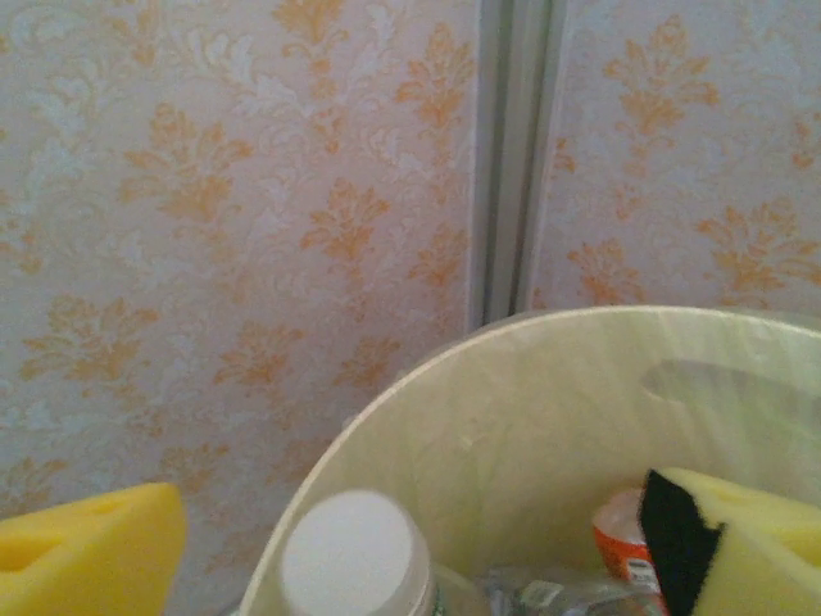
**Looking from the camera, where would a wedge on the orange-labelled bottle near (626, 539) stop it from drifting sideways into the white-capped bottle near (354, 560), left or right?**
left

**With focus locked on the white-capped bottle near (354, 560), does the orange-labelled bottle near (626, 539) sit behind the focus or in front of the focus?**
behind the focus

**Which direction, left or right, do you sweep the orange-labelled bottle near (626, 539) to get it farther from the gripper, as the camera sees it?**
right

